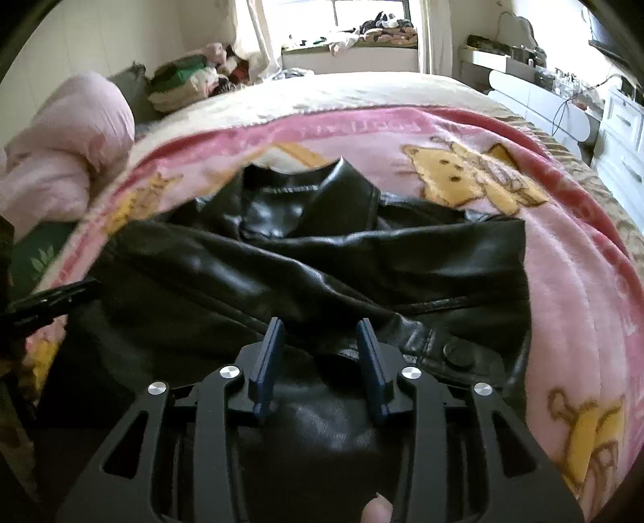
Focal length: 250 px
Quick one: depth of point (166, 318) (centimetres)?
15.3

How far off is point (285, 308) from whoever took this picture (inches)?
5.8

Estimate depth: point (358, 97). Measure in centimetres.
60.7

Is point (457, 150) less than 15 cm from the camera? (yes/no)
no

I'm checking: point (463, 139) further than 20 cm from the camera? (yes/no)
yes

